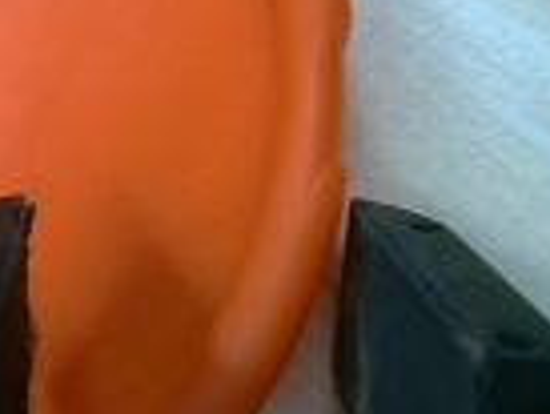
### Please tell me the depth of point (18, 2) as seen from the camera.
Looks like 5.1 in.

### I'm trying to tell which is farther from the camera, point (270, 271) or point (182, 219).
My answer is point (182, 219).

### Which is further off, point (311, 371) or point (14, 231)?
That would be point (311, 371).

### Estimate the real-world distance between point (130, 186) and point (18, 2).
About 1.4 in, straight-line.

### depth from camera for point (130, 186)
Approximately 4.7 in.

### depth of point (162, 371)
Roughly 4.4 in.

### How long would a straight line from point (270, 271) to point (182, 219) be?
The distance is about 1.1 in.

